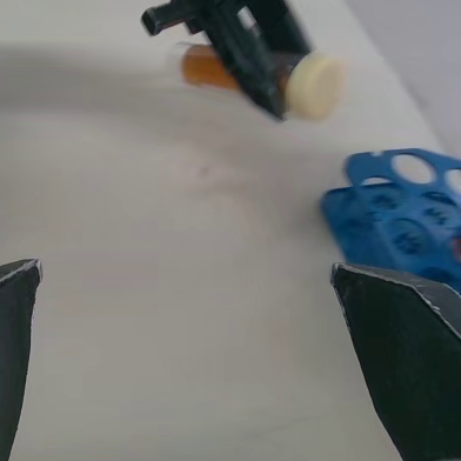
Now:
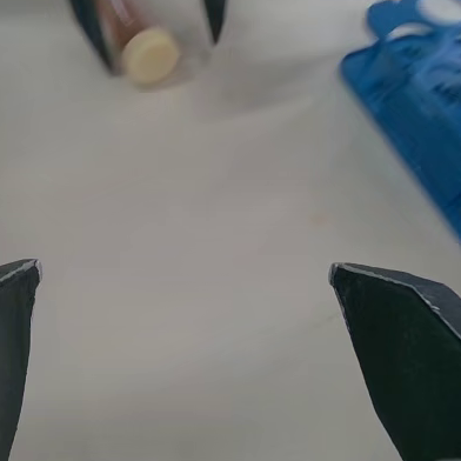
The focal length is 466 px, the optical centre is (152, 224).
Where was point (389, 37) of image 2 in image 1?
[364, 183]
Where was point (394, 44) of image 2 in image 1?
[369, 190]
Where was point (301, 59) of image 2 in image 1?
[288, 187]
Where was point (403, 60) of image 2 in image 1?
[370, 207]
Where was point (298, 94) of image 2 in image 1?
[279, 217]
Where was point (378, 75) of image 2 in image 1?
[351, 215]
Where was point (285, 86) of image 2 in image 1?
[269, 208]
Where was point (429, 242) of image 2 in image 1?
hidden
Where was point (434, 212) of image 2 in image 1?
hidden
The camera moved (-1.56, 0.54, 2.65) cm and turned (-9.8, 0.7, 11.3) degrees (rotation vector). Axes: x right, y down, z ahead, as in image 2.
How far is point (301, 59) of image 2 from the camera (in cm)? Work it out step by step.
Match in image 1: (288, 187)
Lens distortion: small
With the camera's turn undone = (288, 187) rotated by (9.8, -0.7, -11.3) degrees = (268, 79)
Disparity in x = 268 - 301 = -33 px
Pixels from centre = 268 - 152 = 116 px
Depth = (focal length * move right - pixels from centre * move ahead) / disparity = (466 * (-1.56) - 116 * 2.65) / (-33) = (-726.96 - 307.4) / (-33) = -1034.36 / (-33) = 31.3 cm
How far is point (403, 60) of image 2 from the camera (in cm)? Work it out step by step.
Match in image 1: (370, 207)
Lens distortion: small
With the camera's turn undone = (370, 207) rotated by (9.8, -0.7, -11.3) degrees = (354, 83)
Disparity in x = 354 - 403 = -49 px
Pixels from centre = 354 - 152 = 202 px
Depth = (focal length * move right - pixels from centre * move ahead) / disparity = (466 * (-1.56) - 202 * 2.65) / (-49) = (-726.96 - 535.3) / (-49) = -1262.26 / (-49) = 25.8 cm
